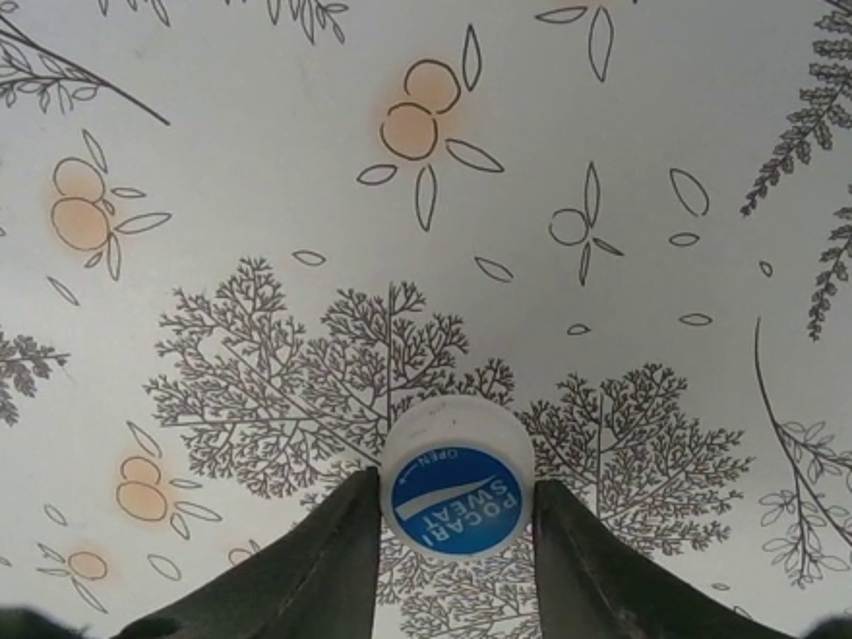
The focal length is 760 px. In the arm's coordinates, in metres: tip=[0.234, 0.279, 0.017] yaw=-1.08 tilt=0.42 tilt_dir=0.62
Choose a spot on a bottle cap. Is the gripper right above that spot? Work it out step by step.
Bottle cap: pixel (457, 481)
Where the gripper would land: (455, 491)
Gap right in the picture ≈ 0.001 m
Gap up in the picture ≈ 0.008 m
Picture right, in the arm's axes = (cos(yaw), sin(yaw)) = (cos(-1.08), sin(-1.08)) = (0.471, -0.882)
Picture up, in the arm's axes = (-sin(yaw), cos(yaw)) = (0.882, 0.471)
Move = gap right × picture right + gap up × picture up = 0.001 × (0.471, -0.882) + 0.008 × (0.882, 0.471) = (0.008, 0.003) m
New position = tip + move = (0.234, 0.279) + (0.008, 0.003) = (0.242, 0.282) m
Length of the move = √(0.008² + 0.003²) = 0.009 m
Lined up (within 0.02 m)? 0.009 < 0.02, so yes
